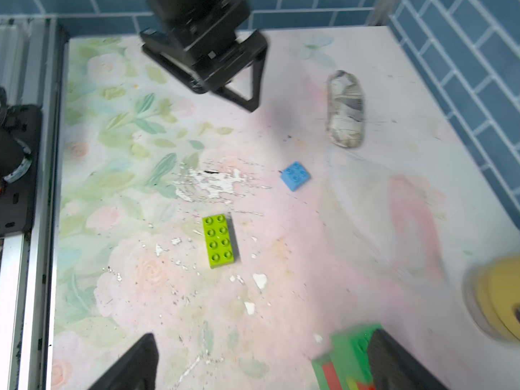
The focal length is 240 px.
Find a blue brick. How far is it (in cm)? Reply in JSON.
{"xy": [473, 72], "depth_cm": 46.8}
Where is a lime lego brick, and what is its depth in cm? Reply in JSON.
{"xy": [217, 235], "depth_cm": 33.5}
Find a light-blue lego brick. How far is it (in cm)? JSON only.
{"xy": [293, 175], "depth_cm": 39.0}
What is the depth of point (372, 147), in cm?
46.1
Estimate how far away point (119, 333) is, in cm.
28.7
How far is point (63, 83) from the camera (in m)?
0.427
